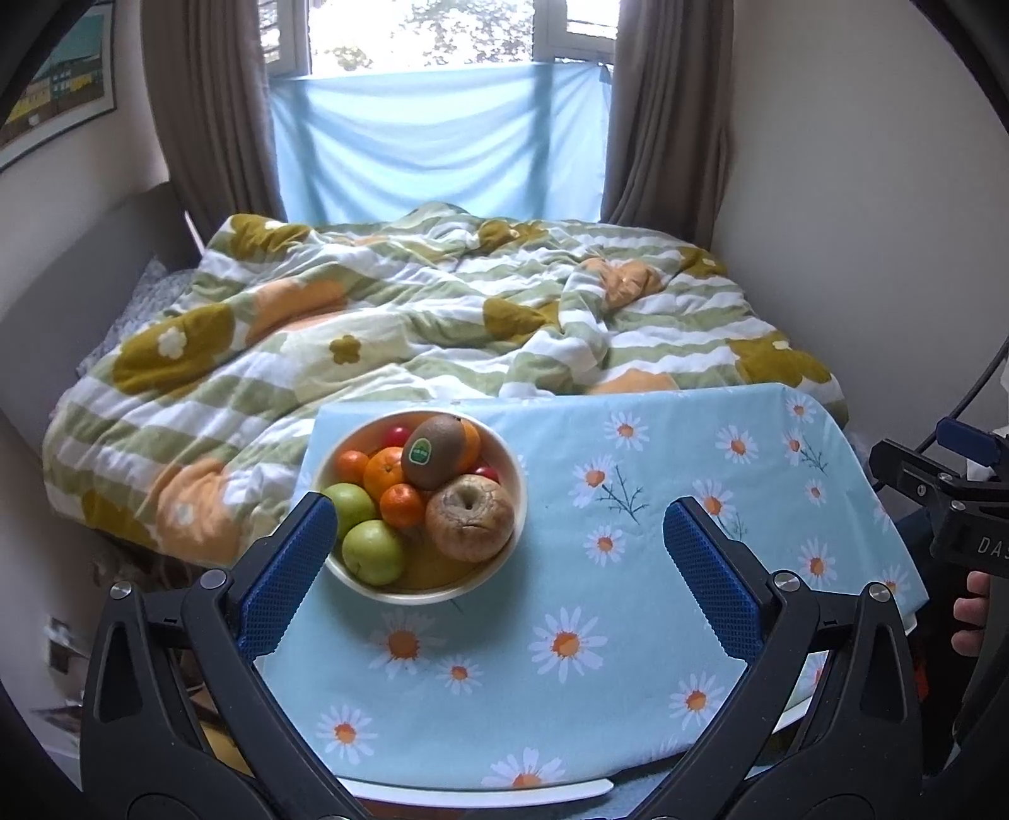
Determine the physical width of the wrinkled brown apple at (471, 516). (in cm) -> Roughly 6.9 cm.
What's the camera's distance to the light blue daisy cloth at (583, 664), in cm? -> Roughly 25.1 cm.
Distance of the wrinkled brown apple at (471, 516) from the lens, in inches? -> Roughly 10.9 in.
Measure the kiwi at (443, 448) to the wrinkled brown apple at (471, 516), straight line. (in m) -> Roughly 0.060 m.
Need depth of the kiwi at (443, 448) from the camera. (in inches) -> Roughly 12.0 in.
